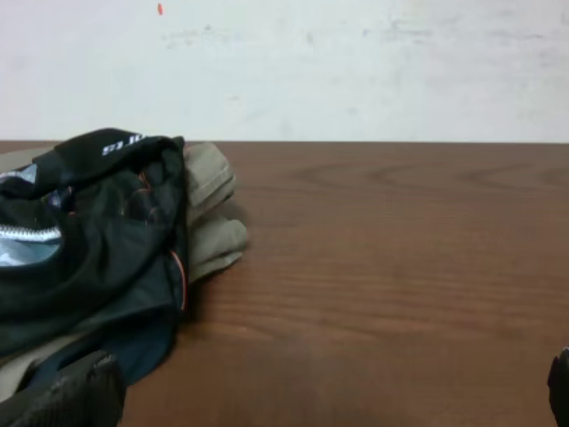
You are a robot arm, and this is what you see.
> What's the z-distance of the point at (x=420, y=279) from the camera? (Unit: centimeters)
around 36.5 cm
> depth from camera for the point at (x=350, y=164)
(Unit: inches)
around 21.7 in
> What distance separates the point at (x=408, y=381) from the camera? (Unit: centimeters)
around 28.3 cm
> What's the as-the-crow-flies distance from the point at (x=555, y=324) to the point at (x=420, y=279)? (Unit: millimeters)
around 106 mm
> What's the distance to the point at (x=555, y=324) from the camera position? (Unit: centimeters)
around 31.2 cm
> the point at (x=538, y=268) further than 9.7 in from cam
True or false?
true
